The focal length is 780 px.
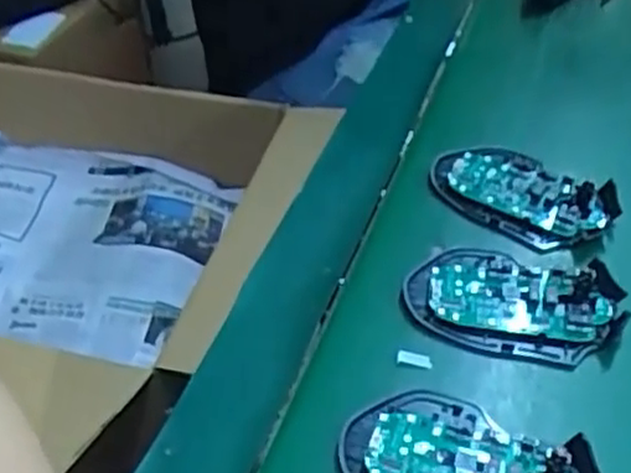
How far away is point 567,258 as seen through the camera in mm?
471

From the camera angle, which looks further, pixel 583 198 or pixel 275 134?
pixel 275 134

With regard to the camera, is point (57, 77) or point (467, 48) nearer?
point (467, 48)

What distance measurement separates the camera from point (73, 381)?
0.588 metres

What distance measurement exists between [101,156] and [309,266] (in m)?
0.600

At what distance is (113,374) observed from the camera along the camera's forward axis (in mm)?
583

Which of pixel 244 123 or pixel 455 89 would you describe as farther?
pixel 244 123

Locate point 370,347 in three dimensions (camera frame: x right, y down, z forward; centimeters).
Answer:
(3.0, 6.1, 42.9)

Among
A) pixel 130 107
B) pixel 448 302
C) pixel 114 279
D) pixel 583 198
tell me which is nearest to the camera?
pixel 448 302

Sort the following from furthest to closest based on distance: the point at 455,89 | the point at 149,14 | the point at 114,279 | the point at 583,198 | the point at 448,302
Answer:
the point at 149,14 > the point at 114,279 > the point at 455,89 > the point at 583,198 > the point at 448,302

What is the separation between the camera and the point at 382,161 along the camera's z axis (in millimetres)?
536

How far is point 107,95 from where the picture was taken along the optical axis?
923 mm

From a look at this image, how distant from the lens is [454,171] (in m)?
0.519

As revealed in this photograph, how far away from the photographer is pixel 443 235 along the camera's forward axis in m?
0.484

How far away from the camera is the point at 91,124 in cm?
96.3

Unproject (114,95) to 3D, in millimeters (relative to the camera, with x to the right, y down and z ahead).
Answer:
(-236, -165, 913)

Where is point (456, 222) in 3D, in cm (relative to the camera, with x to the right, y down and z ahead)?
(8.8, -0.9, 49.2)

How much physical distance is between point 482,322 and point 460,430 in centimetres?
7.3

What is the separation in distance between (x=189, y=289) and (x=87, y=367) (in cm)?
24.5

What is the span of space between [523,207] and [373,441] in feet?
0.645

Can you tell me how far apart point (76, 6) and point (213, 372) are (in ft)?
3.627

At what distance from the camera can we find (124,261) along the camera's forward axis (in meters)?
0.856

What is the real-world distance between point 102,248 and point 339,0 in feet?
1.245
